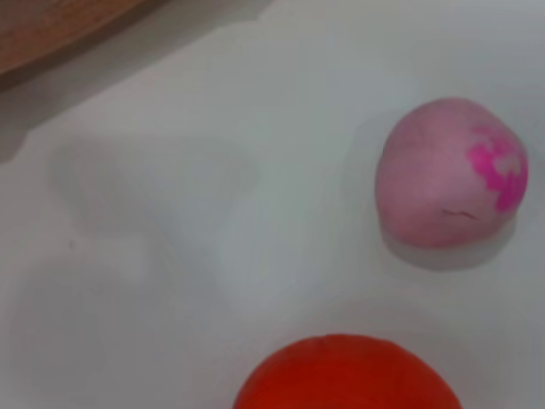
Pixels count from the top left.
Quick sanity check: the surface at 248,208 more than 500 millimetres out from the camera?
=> No
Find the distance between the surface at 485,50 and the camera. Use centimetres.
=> 29.3 centimetres
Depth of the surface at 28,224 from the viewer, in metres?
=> 0.271 metres
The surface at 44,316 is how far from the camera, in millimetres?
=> 253 millimetres
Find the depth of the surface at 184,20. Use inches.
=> 12.4 inches
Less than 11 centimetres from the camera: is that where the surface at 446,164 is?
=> No
